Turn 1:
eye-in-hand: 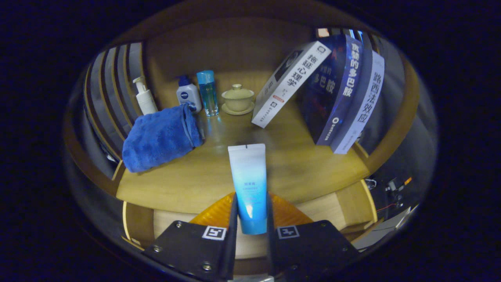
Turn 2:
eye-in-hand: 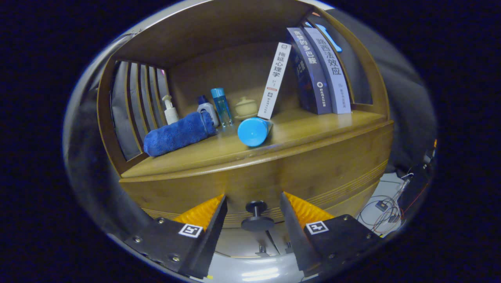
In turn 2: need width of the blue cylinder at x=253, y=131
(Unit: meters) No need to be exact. 0.03
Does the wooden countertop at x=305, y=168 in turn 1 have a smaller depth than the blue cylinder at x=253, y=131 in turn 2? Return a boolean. false
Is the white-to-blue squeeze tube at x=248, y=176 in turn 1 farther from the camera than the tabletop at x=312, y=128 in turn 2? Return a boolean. false
